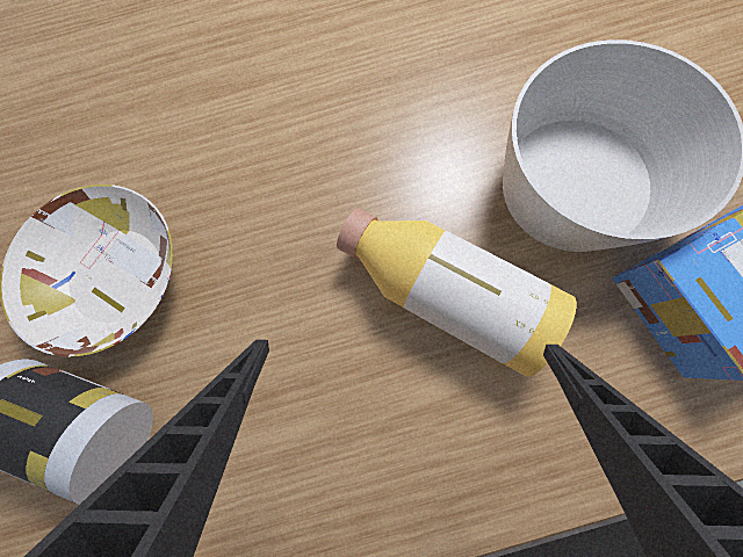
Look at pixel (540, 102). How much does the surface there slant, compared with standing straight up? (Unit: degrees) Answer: Approximately 12°
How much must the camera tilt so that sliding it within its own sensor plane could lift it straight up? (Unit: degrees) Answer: Approximately 77°
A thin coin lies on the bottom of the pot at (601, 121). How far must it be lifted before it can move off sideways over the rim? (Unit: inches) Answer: Approximately 2 in
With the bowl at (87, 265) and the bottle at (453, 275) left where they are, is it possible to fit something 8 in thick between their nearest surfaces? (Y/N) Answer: N
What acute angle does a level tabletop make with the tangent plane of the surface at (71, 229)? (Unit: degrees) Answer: Approximately 46°
